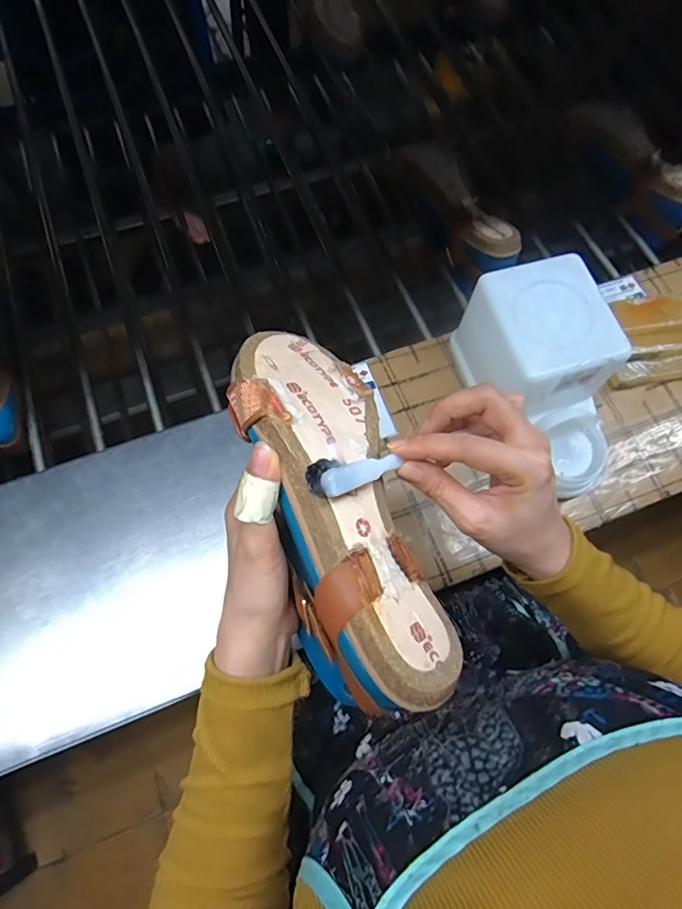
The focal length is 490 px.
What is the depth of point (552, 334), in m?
0.39
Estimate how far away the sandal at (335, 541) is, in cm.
27.5
